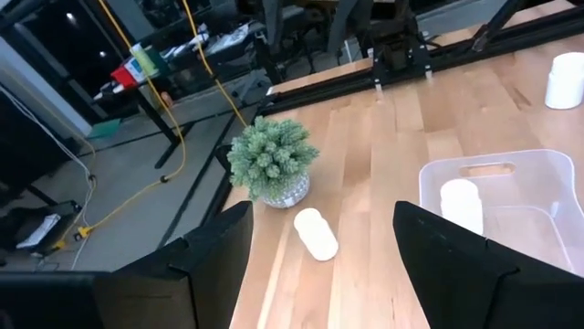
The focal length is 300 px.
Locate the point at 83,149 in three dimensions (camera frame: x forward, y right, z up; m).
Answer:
(4.797, -3.468, 0.288)

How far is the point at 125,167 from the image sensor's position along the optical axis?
358.5cm

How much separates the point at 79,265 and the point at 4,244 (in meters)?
1.074

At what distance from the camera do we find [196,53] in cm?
238.0

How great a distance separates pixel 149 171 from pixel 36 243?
1.165 meters

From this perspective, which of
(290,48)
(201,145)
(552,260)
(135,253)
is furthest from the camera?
(290,48)

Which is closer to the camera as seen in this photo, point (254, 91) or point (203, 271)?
point (203, 271)

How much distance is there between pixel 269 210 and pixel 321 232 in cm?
17.4

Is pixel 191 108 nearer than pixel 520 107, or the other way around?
pixel 520 107

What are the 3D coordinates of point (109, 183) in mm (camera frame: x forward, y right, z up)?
(3403, -2147, -189)

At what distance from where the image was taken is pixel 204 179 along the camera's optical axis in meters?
2.636

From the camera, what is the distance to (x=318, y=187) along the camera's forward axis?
0.534m

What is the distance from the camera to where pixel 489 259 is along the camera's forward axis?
65 mm

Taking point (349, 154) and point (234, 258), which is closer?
point (234, 258)

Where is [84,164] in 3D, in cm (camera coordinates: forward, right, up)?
(422.6, -304.2, 4.2)

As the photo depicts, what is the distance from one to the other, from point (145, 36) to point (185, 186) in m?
2.431

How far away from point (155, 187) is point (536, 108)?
9.849 feet

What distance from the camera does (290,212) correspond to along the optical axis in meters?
0.517

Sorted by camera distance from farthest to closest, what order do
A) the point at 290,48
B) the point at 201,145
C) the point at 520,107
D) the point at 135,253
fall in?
1. the point at 290,48
2. the point at 201,145
3. the point at 135,253
4. the point at 520,107

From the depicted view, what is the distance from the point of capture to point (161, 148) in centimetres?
359.5

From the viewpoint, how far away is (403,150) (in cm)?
51.9

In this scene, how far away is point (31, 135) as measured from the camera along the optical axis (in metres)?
3.705

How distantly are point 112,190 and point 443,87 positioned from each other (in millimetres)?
3523
